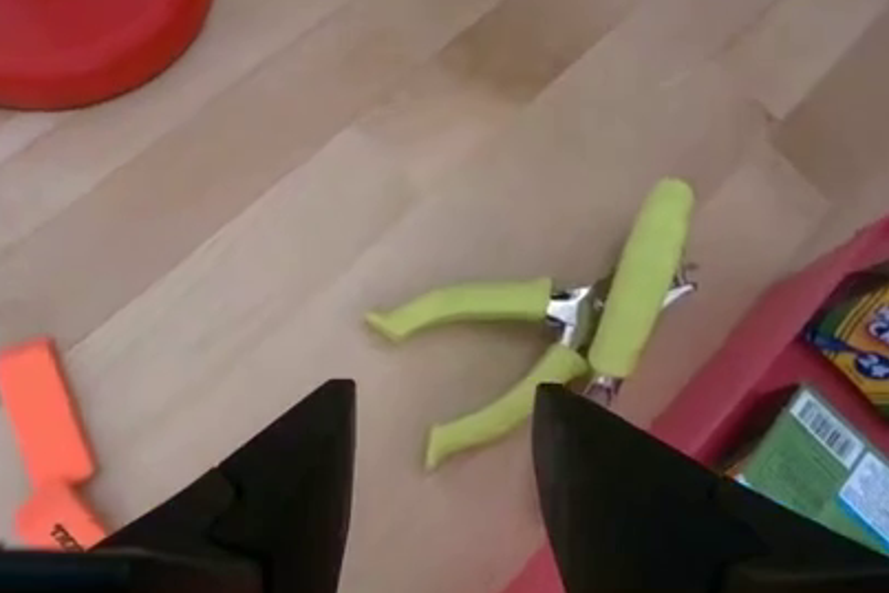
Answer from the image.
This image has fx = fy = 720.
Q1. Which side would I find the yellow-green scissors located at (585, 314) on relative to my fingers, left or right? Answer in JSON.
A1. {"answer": "right"}

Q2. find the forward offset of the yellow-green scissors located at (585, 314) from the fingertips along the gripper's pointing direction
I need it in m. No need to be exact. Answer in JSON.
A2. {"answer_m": 0.17}

